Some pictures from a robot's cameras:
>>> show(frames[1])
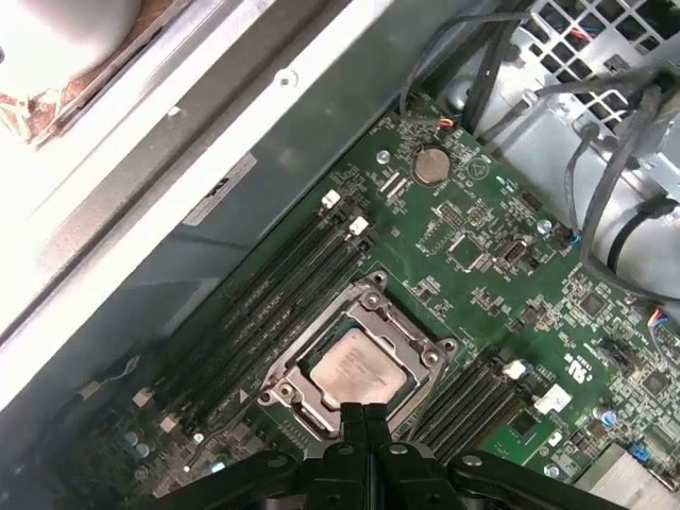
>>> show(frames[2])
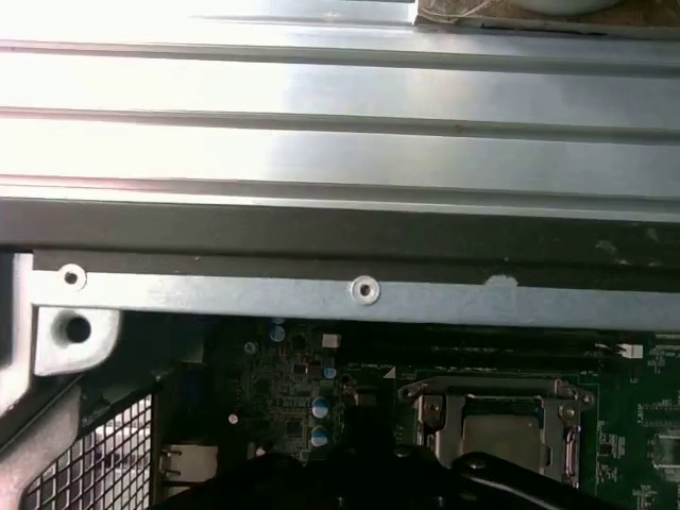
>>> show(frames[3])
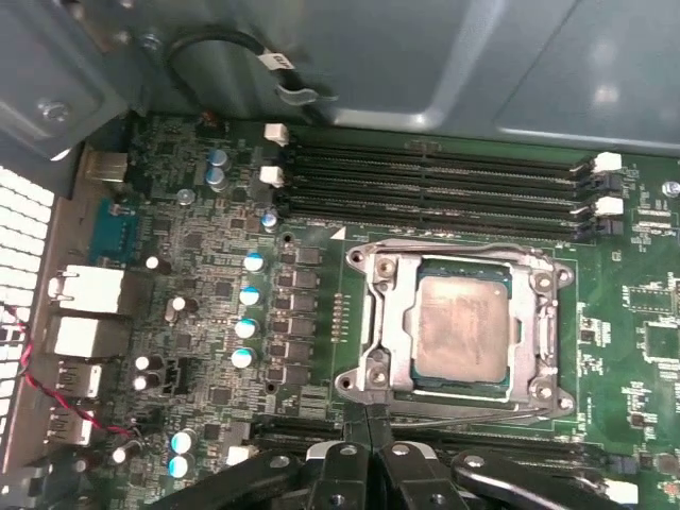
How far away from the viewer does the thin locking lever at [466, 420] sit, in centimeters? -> 17.8 cm
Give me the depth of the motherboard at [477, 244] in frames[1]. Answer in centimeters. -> 24.2 cm
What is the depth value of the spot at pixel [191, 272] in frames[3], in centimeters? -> 19.0 cm
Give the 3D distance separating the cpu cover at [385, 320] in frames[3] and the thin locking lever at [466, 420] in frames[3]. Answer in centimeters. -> 5.4 cm
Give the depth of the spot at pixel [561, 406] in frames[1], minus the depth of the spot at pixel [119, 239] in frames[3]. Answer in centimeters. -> 5.4 cm
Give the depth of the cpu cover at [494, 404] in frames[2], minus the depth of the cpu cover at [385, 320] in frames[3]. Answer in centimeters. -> 3.4 cm
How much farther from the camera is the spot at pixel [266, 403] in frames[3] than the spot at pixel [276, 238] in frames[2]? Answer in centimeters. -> 11.0 cm
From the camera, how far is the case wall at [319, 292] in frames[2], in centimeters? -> 7.1 cm
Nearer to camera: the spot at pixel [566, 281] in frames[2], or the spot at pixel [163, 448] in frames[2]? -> the spot at pixel [566, 281] in frames[2]
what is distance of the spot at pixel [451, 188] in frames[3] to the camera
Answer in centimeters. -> 19.6 cm
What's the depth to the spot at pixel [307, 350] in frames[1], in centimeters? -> 23.3 cm
